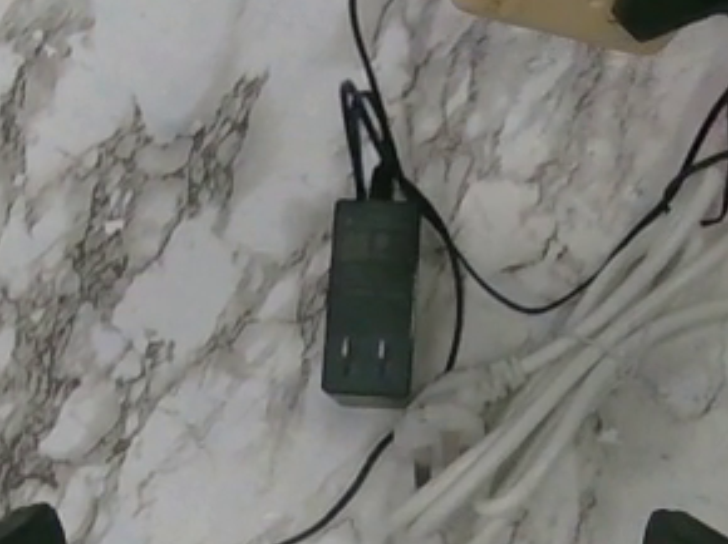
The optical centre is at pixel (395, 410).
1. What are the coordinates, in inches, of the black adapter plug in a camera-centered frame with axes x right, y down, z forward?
(-0.4, -0.5, 14.0)
